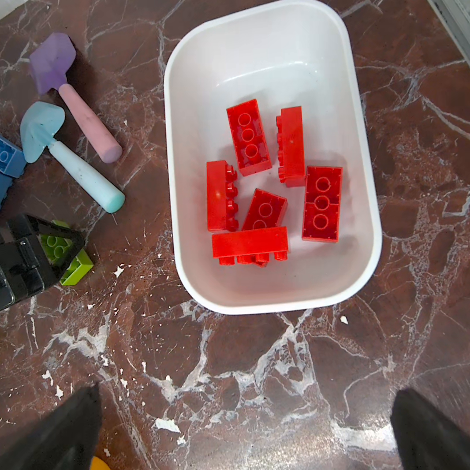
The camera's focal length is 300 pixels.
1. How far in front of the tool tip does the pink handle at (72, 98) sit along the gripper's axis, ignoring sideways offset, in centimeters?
About 31.3 centimeters.
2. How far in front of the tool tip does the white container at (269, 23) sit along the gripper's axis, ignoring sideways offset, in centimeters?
About 26.0 centimeters.
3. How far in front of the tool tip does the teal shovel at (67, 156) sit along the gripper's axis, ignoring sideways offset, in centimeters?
About 27.5 centimeters.
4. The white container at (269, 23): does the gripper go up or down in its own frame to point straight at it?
Up.
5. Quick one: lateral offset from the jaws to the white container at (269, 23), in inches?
Right 1.1 inches.
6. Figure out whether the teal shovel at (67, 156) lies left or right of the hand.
Left.
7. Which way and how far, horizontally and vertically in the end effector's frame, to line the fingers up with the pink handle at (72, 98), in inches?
Left 7.5 inches / up 2.4 inches.
